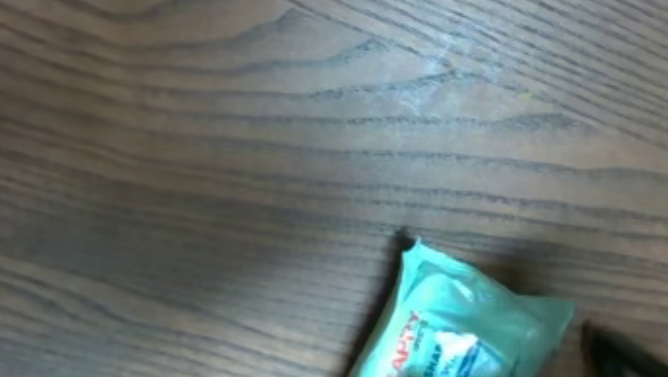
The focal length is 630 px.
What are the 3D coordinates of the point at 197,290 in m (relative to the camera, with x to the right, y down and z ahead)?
(-0.055, 0.041, 0.254)

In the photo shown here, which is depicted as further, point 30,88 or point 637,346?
point 637,346

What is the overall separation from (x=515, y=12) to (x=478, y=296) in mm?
113

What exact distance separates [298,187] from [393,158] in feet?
0.129

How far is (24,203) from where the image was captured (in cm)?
24.1

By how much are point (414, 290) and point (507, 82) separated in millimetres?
91

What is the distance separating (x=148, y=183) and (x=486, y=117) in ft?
0.441

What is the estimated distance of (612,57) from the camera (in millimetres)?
255

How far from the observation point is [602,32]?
0.829 feet

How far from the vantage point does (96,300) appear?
0.250m

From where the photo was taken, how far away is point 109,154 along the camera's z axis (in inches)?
9.50

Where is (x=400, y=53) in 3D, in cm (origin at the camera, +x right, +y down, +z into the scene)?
(2.6, -5.1, 24.6)

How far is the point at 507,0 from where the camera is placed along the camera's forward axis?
0.809 ft

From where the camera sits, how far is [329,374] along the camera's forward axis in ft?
0.874

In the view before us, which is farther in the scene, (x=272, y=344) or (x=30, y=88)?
(x=272, y=344)

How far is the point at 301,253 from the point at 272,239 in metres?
0.013

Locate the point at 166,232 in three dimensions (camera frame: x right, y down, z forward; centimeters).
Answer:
(-6.5, 1.7, 24.9)

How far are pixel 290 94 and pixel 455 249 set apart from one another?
0.093 metres

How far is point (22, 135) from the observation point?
237 mm

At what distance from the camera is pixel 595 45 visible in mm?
253
